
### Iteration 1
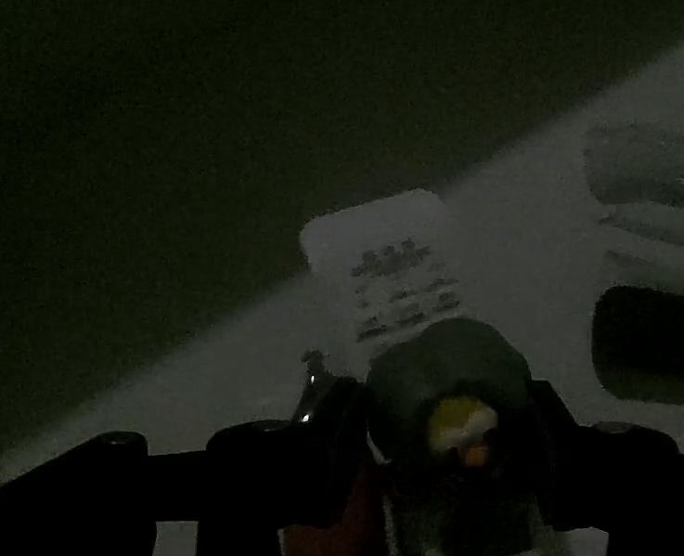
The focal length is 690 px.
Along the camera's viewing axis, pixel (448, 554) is 19 cm out.
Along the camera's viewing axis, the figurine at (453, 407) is 13 cm out.
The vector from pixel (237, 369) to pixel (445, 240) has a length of 8 cm.
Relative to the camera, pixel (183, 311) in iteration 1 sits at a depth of 21 cm.

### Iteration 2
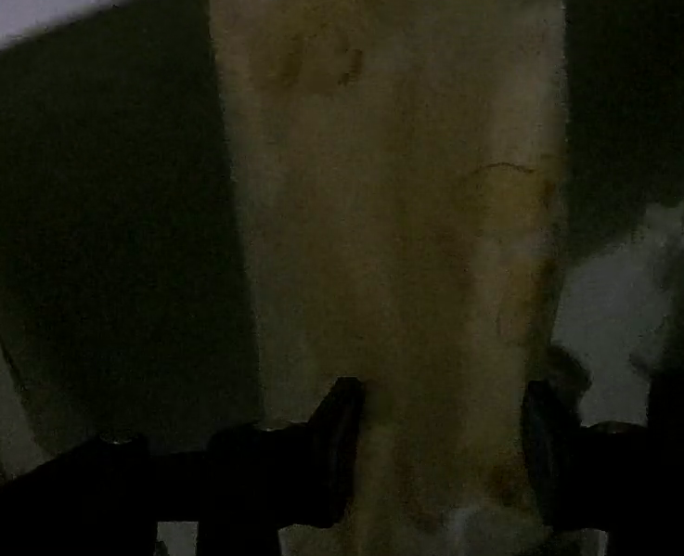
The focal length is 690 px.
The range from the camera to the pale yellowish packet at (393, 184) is 15 cm.
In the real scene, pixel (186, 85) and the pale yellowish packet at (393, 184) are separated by 7 cm, point to point.
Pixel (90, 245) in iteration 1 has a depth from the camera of 21 cm.

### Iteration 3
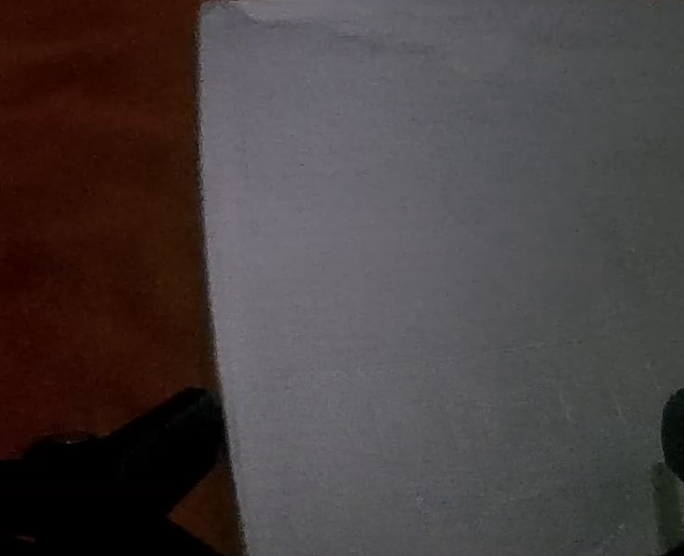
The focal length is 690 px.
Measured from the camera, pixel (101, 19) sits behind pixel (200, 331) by 8 cm.
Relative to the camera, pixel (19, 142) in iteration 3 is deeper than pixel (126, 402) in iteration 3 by 6 cm.

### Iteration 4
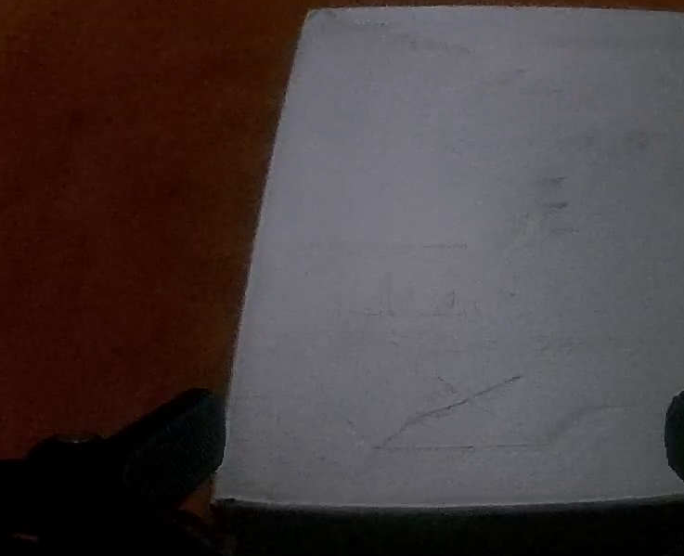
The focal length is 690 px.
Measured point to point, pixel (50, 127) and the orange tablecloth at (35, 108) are 3 cm apart.
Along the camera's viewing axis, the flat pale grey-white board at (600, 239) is 24 cm out.
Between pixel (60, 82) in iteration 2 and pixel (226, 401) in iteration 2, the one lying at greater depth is pixel (226, 401) in iteration 2.
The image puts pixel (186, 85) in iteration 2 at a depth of 18 cm.
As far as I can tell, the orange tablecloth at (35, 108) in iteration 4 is 52 cm from the camera.
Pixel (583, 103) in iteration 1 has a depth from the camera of 24 cm.
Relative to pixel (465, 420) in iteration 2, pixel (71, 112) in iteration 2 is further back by 3 cm.
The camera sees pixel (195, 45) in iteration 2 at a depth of 17 cm.
